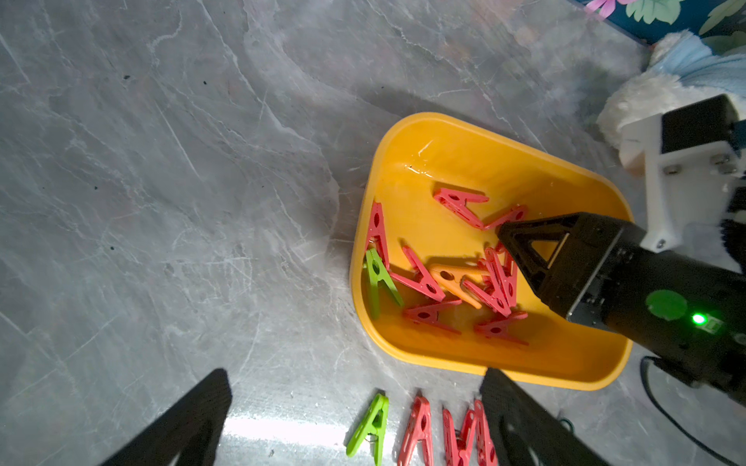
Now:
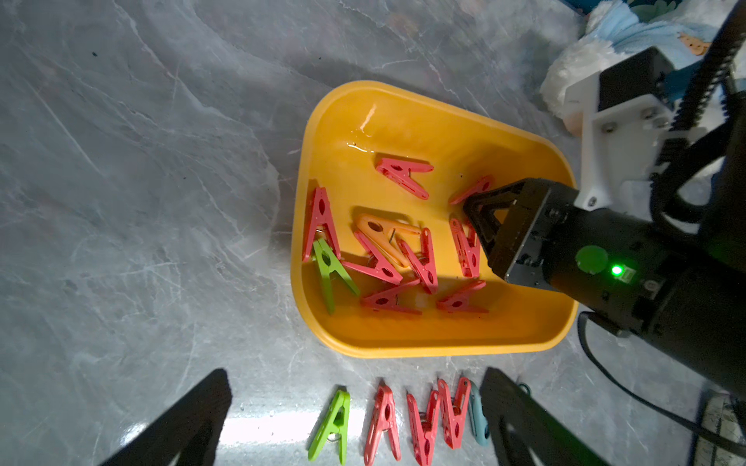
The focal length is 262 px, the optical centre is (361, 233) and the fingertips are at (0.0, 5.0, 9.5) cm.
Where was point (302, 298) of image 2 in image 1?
[359, 298]
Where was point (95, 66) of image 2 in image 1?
[204, 92]
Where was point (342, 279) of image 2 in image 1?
[388, 288]
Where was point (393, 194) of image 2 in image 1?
[446, 219]
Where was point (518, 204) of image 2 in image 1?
[577, 239]
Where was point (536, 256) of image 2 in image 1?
[596, 295]
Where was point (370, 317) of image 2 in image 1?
[410, 329]
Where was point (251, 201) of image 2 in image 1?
[315, 210]
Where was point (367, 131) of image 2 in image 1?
[424, 155]
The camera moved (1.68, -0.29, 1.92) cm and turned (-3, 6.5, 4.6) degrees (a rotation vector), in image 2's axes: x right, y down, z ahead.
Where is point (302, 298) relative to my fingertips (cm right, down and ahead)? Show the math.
In image 1: (359, 298)
Lens distortion: small
Without the rotation = (359, 298) rotated by (3, -6.5, -4.6) degrees = (334, 285)
Disparity in x = 334 - 302 = 32 px
Pixels from centre = 334 - 361 = -27 px
Depth = (focal length * move right - pixels from centre * move ahead) / disparity = (262 * 1.68 - (-27) * 1.92) / 32 = (440.16 - (-51.84)) / 32 = 492 / 32 = 15.4 cm
Right of the camera: about -3.5 cm
Down from the camera: about 3.6 cm
Offset = (right, down, depth) - fingertips = (-3.5, 3.6, 15.4) - (0.0, 5.0, 9.5) = (-3.5, -1.4, 5.9) cm
Is that point where the fingertips would close? no
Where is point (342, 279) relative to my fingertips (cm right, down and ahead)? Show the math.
In image 1: (388, 288)
Lens distortion: small
Without the rotation = (388, 288) rotated by (3, -6.5, -4.6) degrees = (362, 272)
Disparity in x = 362 - 342 = 20 px
Pixels from centre = 362 - 361 = 1 px
Depth = (focal length * move right - pixels from centre * move ahead) / disparity = (262 * 1.68 - 1 * 1.92) / 20 = (440.16 - 1.92) / 20 = 438.24 / 20 = 21.9 cm
Right of the camera: about -1.6 cm
Down from the camera: about 3.6 cm
Offset = (right, down, depth) - fingertips = (-1.6, 3.6, 21.9) - (0.0, 5.0, 9.5) = (-1.6, -1.4, 12.4) cm
Is that point where the fingertips would close? no
